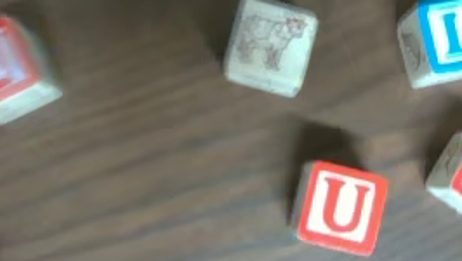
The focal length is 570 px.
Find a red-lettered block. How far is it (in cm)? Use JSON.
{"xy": [341, 195], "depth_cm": 21.6}
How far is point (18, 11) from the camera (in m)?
0.24
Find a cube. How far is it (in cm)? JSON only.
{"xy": [448, 40], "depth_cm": 23.0}
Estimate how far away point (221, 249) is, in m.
0.24
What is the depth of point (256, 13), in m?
0.22
